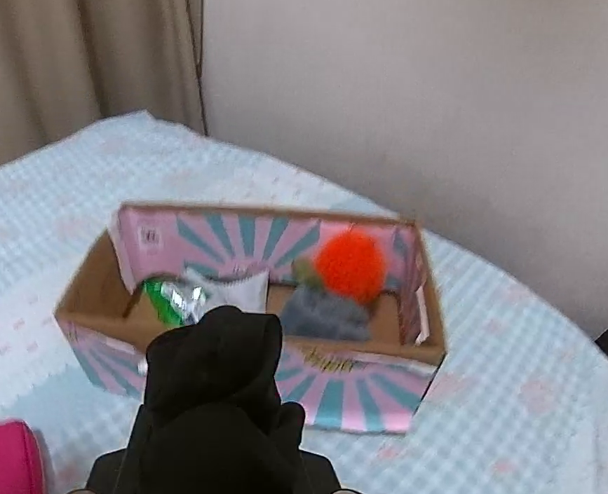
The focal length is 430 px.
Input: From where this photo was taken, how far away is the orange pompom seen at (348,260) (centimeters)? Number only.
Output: 40.3
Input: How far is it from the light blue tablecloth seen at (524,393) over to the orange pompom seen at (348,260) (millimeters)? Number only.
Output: 232
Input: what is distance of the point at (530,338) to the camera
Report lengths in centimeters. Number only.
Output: 44.9
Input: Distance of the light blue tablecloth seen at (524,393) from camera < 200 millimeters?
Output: No.
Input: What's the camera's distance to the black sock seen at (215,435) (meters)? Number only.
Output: 0.074
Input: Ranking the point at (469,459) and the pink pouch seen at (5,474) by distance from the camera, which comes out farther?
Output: point at (469,459)
